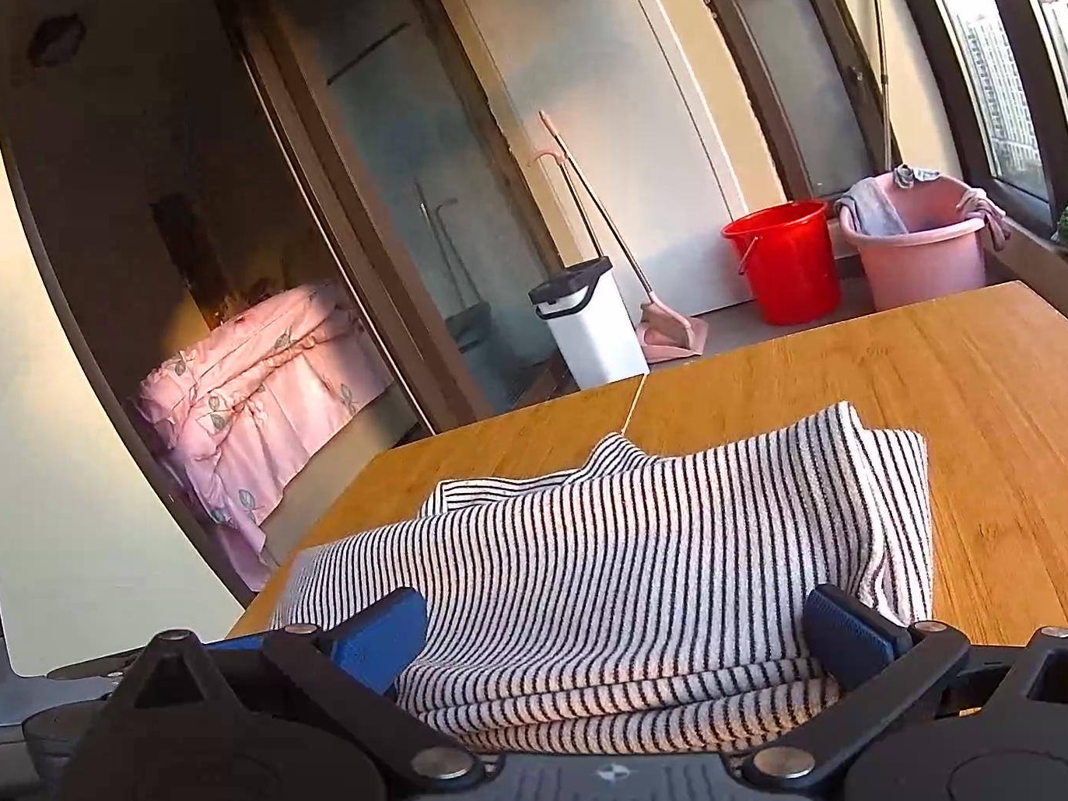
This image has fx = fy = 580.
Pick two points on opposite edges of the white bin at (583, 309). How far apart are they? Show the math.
Physical size ≈ 22.4 cm
Edge pixels: (555, 339), (627, 313)
Size in pixels = √((627 − 555)² + (339 − 313)²) = 77 px
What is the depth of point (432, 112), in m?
1.695
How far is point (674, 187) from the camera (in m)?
1.768
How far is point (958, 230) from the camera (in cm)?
107.2
